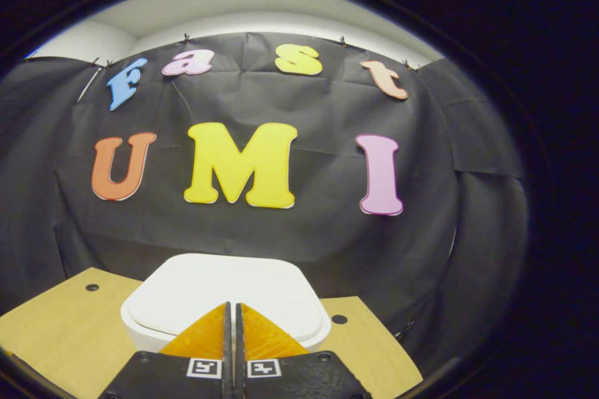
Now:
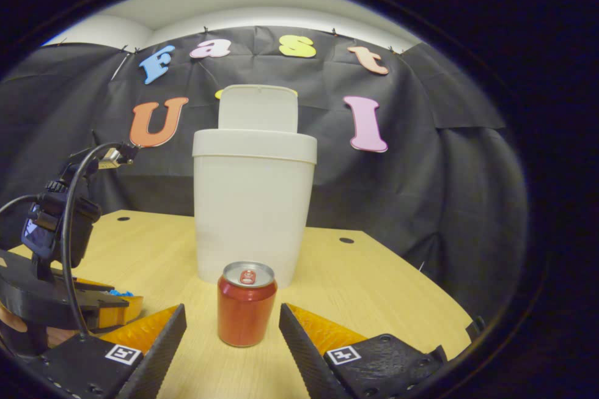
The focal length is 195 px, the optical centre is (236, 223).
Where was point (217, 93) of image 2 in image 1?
[191, 131]
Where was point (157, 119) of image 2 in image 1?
[120, 162]
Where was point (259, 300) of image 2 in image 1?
out of view
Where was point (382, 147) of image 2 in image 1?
[397, 208]
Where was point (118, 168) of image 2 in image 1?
[83, 223]
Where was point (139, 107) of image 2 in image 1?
[101, 144]
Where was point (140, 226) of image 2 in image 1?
[112, 303]
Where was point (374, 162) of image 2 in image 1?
[384, 225]
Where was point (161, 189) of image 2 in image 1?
[129, 253]
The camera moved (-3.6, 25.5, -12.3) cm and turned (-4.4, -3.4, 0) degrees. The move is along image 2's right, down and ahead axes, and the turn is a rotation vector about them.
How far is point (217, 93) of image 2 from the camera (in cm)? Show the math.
Same point in image 1: (191, 131)
Lens distortion: too large to triangulate
Estimated depth ~ 69.3 cm
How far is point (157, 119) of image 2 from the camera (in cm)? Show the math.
Same point in image 1: (120, 162)
Lens distortion: too large to triangulate
Estimated depth ~ 75.9 cm
